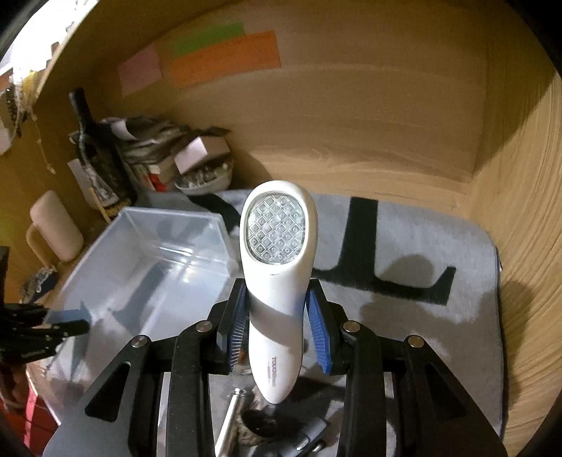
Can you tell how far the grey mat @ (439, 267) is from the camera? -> About 20 cm
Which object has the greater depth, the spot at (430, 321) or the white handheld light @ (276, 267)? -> The spot at (430, 321)
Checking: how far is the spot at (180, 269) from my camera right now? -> About 25 cm
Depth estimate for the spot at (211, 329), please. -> About 8 cm
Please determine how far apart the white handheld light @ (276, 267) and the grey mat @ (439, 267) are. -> About 22 cm
